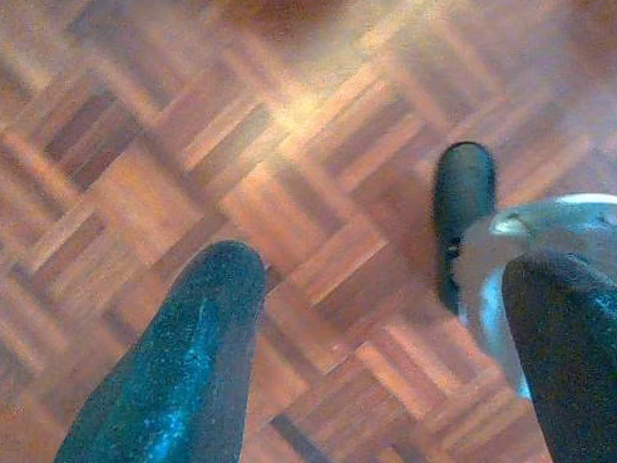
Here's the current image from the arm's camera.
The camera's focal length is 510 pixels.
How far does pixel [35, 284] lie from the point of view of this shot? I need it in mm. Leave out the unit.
733
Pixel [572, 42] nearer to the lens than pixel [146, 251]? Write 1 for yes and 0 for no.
1
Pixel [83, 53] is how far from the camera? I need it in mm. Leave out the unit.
669
